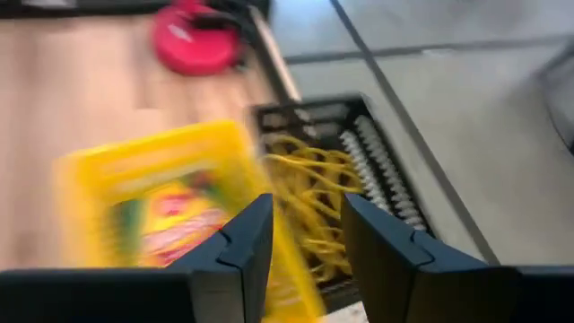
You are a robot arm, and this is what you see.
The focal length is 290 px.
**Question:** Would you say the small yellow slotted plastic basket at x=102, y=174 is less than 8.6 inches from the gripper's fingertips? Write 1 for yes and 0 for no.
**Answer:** 1

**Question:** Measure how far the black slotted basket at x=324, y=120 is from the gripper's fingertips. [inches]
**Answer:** 6.5

